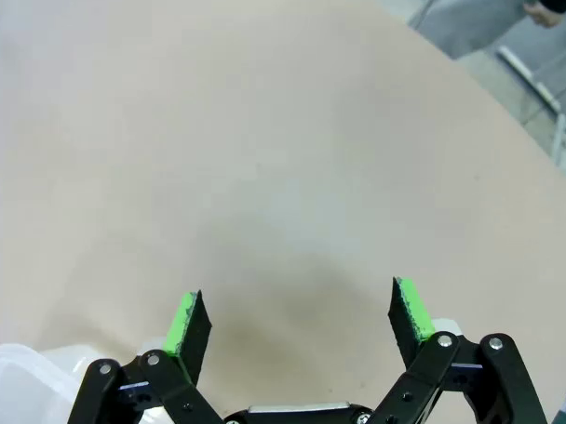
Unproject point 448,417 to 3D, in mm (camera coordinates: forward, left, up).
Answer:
(243, -151, -188)

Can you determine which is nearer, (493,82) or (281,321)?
(281,321)

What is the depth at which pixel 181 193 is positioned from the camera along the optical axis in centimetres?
23.9

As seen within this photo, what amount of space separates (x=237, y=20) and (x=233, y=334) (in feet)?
0.84

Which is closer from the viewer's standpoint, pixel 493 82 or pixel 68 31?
pixel 68 31

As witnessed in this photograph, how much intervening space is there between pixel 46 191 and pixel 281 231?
0.19 m

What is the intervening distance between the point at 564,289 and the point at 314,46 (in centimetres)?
36.3

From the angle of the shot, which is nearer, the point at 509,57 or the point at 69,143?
the point at 69,143

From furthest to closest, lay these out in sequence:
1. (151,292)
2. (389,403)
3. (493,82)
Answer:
(493,82)
(151,292)
(389,403)

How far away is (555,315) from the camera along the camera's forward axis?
26.7cm

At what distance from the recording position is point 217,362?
0.752ft

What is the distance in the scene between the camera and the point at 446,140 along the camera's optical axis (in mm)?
268

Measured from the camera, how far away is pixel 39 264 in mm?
220

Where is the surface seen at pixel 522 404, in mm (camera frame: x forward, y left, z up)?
(61, -62, -50)

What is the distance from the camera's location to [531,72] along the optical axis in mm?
1423

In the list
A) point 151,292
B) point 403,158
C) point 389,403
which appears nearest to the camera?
point 389,403

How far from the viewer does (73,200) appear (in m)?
0.23

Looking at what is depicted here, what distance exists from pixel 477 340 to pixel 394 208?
0.481 ft

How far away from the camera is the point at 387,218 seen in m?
0.25

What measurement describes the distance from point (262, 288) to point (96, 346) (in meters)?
0.14

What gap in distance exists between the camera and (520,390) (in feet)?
0.21

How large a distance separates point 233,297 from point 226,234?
45mm

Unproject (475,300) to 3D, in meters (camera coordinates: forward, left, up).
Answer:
(0.256, -0.168, -0.078)
